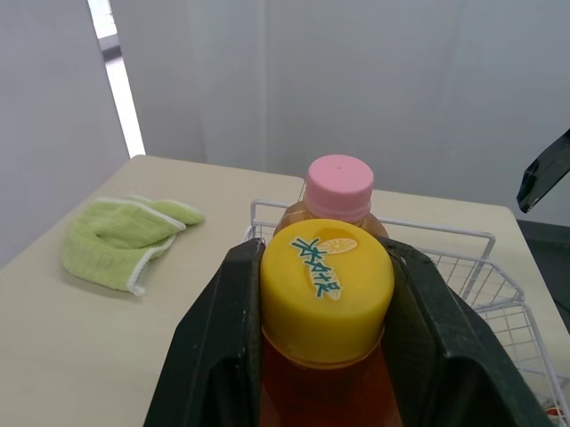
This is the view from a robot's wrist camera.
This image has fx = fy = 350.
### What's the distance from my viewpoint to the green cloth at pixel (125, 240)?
It's about 19.1 in away.

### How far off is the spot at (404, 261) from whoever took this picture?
About 3.0 in from the camera.

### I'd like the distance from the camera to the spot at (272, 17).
Around 38.7 in.

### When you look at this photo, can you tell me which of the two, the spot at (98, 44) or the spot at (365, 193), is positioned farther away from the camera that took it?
The more distant is the spot at (98, 44).

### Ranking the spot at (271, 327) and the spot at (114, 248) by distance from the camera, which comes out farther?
The spot at (114, 248) lies farther out.

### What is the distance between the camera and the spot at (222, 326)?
Looks like 2.4 in.

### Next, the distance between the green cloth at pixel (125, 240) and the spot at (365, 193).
That's roughly 17.5 in.

